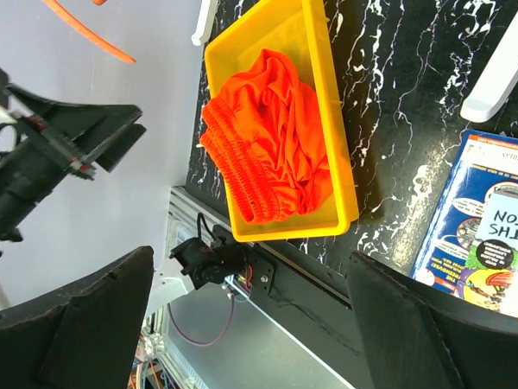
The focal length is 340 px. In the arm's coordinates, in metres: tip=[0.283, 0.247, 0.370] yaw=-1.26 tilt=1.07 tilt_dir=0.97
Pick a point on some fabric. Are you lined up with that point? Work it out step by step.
Fabric: at (262, 138)
Going straight down, the gripper lands at: (475, 206)
Error right in the picture ≈ -0.256 m
Error up in the picture ≈ 0.090 m
Picture right, in the arm's axes = (cos(yaw), sin(yaw)) = (cos(-1.26), sin(-1.26)) = (0.306, -0.952)
Picture up, in the arm's axes = (-sin(yaw), cos(yaw)) = (0.952, 0.306)
Move = error right × picture right + error up × picture up = -0.256 × (0.306, -0.952) + 0.090 × (0.952, 0.306) = (0.007, 0.271) m
New position = tip + move = (0.283, 0.247) + (0.007, 0.271) = (0.290, 0.518) m
Distance to move = √(0.007² + 0.271²) = 0.271 m
Lined up (within 0.02 m)? 0.271 ≥ 0.02, so no
